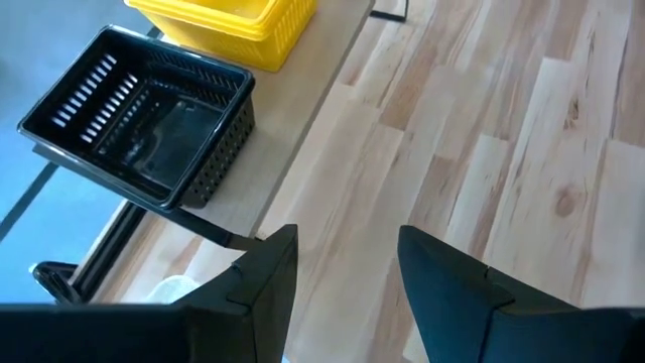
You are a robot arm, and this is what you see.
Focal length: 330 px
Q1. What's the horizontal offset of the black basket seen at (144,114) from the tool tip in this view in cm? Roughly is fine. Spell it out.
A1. left by nineteen centimetres

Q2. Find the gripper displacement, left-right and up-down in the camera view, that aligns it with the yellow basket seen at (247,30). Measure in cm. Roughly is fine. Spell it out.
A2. left by seven centimetres, up by eight centimetres

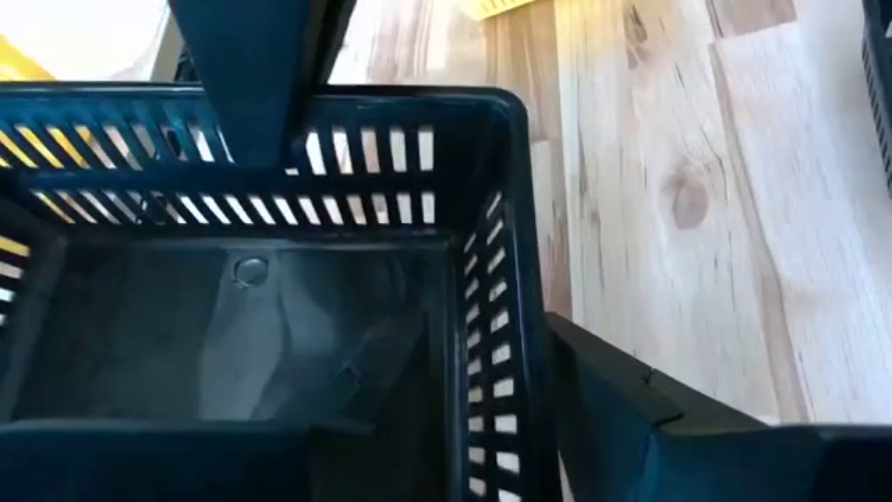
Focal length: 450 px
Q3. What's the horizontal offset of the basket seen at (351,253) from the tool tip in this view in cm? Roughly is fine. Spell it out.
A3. left by five centimetres

